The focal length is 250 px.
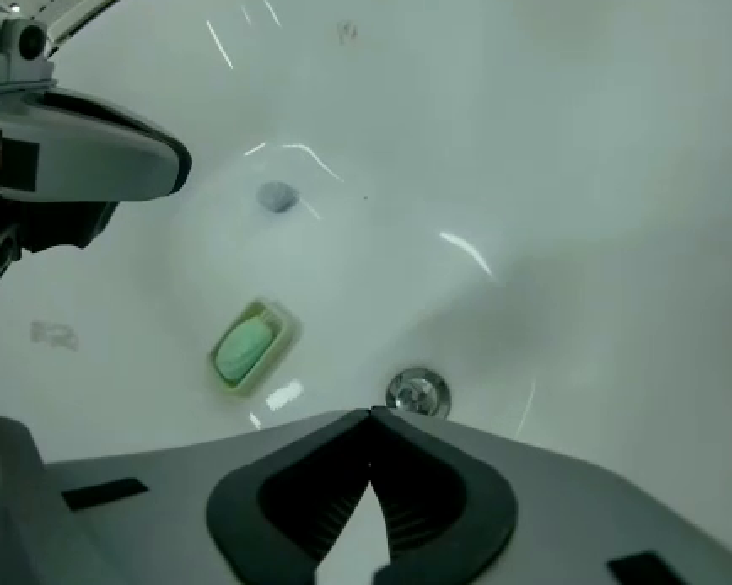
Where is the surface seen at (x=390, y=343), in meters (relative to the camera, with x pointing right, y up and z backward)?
(0.028, -0.060, -0.295)

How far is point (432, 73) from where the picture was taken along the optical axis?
0.720 feet

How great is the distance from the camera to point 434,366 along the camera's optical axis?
0.913ft

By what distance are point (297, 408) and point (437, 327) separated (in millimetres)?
188

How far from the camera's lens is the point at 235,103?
437mm

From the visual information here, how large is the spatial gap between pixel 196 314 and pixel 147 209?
1.142 ft

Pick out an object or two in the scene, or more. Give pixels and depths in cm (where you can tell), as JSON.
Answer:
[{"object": "chrome drain stopper", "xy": [417, 393]}, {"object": "bluish round disc", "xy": [275, 198], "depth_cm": 40.8}, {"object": "pale dish", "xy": [247, 349]}]

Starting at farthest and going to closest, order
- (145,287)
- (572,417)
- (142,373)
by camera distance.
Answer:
(145,287) → (142,373) → (572,417)

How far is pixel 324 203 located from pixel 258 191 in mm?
144

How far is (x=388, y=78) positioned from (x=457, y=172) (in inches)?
5.96

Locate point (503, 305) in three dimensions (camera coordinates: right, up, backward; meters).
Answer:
(0.162, -0.017, -0.278)

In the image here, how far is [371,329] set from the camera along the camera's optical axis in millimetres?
304

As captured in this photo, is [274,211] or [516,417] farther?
[274,211]

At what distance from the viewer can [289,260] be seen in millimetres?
361

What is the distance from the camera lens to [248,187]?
440mm

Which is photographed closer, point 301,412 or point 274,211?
point 301,412

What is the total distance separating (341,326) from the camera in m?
0.31

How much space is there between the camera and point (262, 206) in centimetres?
41.4
